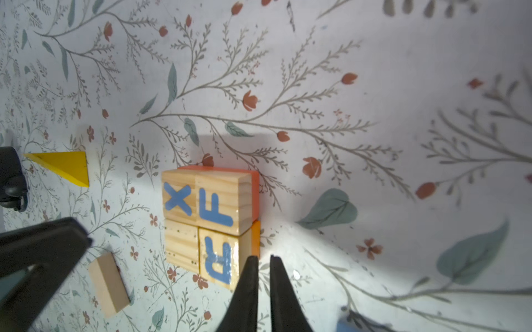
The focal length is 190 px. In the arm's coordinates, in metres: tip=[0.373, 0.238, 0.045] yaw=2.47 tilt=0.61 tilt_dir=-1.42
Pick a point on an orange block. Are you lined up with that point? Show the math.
Orange block: at (255, 235)
Going straight down, the gripper lands at: (282, 243)
Offset right in the picture: about -0.016 m
Offset up in the picture: about 0.005 m
Picture right, in the arm's axes = (cos(yaw), sin(yaw)) = (cos(2.47), sin(2.47)) = (-0.783, 0.622)
Picture up, in the arm's axes = (-sin(yaw), cos(yaw)) = (-0.622, -0.783)
Move = offset right * picture right + offset up * picture up = -0.016 * (-0.783, 0.622) + 0.005 * (-0.622, -0.783) = (0.009, -0.014) m
New position = tip + move = (0.373, 0.238) + (0.009, -0.014) = (0.382, 0.224) m
Length of the move = sqrt(0.009^2 + (-0.014)^2) = 0.017 m
Lined up (within 0.02 m)? 0.017 < 0.02, so yes
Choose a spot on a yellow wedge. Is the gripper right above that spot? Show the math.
Yellow wedge: at (61, 166)
Going straight down, the gripper lands at: (282, 243)
Offset right in the picture: about -0.248 m
Offset up in the picture: about 0.039 m
Picture right, in the arm's axes = (cos(yaw), sin(yaw)) = (cos(2.47), sin(2.47)) = (-0.783, 0.622)
Picture up, in the arm's axes = (-sin(yaw), cos(yaw)) = (-0.622, -0.783)
Move = offset right * picture right + offset up * picture up = -0.248 * (-0.783, 0.622) + 0.039 * (-0.622, -0.783) = (0.170, -0.185) m
New position = tip + move = (0.373, 0.238) + (0.170, -0.185) = (0.543, 0.053) m
Length of the move = sqrt(0.170^2 + (-0.185)^2) = 0.251 m
Lined up (within 0.02 m)? 0.251 >= 0.02, so no
